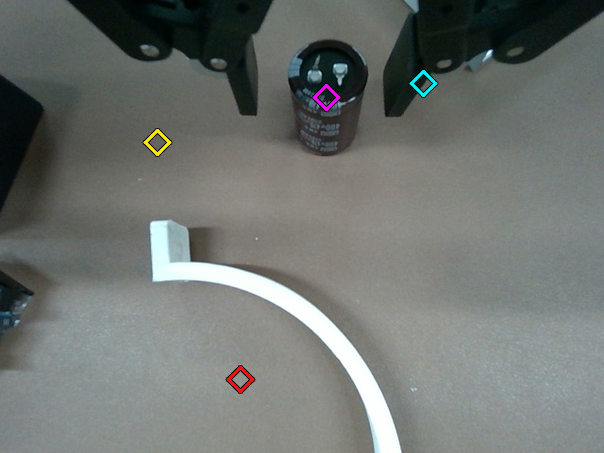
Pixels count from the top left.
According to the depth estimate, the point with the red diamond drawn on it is 0.157 metres from the camera.
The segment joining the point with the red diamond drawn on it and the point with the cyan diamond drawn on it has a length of 0.139 metres.
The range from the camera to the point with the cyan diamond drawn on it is 0.129 metres.
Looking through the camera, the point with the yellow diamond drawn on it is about 0.186 metres away.
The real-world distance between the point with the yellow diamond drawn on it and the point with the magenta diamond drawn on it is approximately 0.097 metres.
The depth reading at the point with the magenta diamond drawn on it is 0.135 metres.
